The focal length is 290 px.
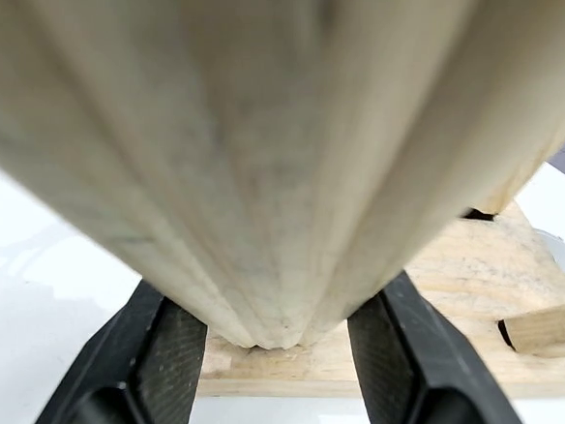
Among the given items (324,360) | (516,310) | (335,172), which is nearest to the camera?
(335,172)

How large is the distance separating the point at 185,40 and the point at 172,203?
23mm

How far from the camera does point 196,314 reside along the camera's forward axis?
0.226 ft

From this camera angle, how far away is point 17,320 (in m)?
0.130

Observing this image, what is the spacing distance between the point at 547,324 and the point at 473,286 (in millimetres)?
35

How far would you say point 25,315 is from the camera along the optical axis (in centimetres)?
13.3

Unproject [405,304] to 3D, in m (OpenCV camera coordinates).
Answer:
(0.027, 0.020, 0.063)

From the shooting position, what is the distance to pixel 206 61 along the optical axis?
0.039 meters

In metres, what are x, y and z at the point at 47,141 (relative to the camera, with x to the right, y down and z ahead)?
(-0.033, -0.010, 0.042)

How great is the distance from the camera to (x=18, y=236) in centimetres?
15.6

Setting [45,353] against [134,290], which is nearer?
[134,290]

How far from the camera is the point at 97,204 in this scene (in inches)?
1.79

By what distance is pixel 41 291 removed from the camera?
0.140m

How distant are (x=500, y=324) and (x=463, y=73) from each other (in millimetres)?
138

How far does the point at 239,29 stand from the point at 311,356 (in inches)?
4.22

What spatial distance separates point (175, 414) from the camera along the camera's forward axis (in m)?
0.061

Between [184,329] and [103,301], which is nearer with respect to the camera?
[184,329]
